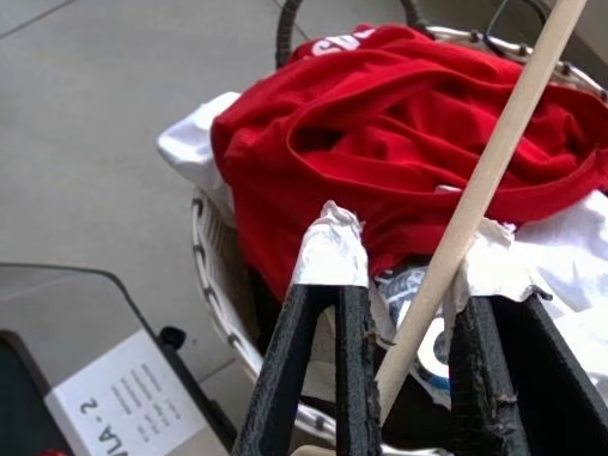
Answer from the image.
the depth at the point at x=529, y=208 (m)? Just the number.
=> 0.537
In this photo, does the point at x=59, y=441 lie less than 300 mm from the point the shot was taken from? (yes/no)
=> no
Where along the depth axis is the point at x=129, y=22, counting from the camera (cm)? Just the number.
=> 114.6
